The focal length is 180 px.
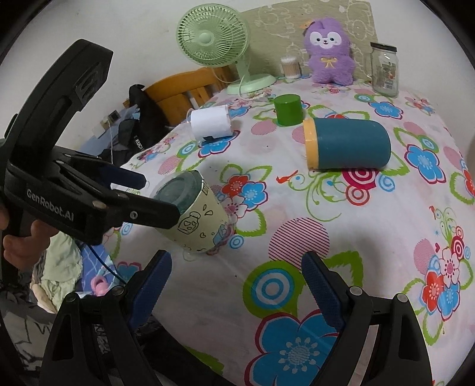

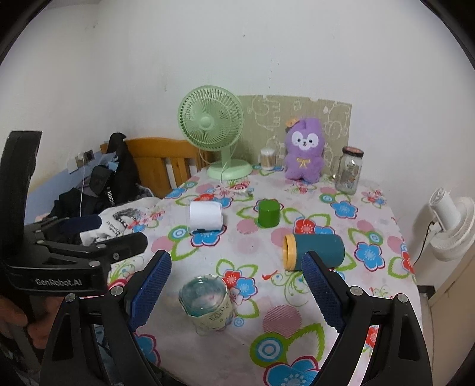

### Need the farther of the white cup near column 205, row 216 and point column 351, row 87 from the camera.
Point column 351, row 87 sits farther back.

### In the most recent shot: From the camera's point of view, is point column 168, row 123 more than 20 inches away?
Yes.

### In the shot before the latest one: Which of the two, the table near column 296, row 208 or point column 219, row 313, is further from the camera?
The table near column 296, row 208, it's more distant.

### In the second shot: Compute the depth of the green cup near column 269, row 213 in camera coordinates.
15.4 inches.

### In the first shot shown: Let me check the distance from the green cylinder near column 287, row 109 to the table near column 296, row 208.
I'd say 7.3 inches.

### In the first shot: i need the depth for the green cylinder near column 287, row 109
It's about 10.7 inches away.

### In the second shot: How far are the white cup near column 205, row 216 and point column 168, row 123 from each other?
I get 25.6 inches.

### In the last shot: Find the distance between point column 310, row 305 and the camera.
The depth is 9.4 inches.

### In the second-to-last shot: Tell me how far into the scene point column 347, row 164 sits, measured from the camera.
Its depth is about 7.0 inches.

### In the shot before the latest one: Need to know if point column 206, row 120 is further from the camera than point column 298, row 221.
Yes.

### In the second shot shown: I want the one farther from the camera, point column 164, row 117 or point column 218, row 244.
Point column 164, row 117, I'd say.

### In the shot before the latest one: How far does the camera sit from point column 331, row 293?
2.7 inches.

